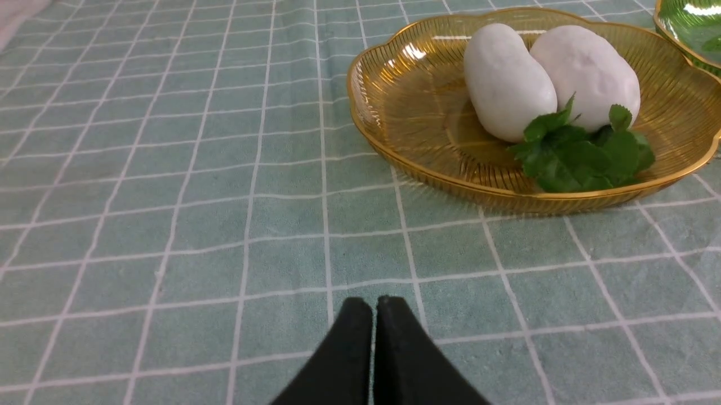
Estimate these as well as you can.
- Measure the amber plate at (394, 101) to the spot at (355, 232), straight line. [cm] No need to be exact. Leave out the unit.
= 14
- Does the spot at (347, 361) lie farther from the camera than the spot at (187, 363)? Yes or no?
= no
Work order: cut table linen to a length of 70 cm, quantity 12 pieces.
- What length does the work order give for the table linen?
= 70 cm
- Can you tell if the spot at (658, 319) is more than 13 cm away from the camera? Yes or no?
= yes
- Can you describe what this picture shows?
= A see-through amber dish holding two whitish rounded objects and some green leaves sits on a green checked cloth, with part of a green dish at the upper right and dark gripper fingers at the bottom.
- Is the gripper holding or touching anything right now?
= No, it looks empty
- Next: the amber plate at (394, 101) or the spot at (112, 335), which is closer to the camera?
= spot at (112, 335)
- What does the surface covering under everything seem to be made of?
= Fabric
